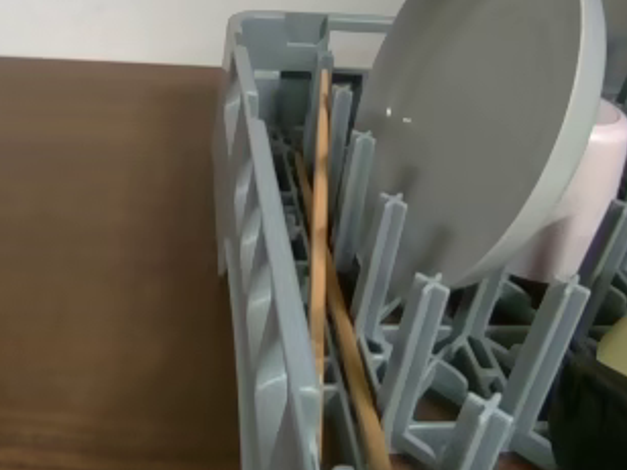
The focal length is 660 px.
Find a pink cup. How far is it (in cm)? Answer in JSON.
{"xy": [548, 259], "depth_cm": 33.8}
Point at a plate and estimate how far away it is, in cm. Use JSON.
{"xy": [479, 102], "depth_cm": 32.0}
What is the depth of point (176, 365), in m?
0.315
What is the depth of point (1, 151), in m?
0.473
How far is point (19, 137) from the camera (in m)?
0.492
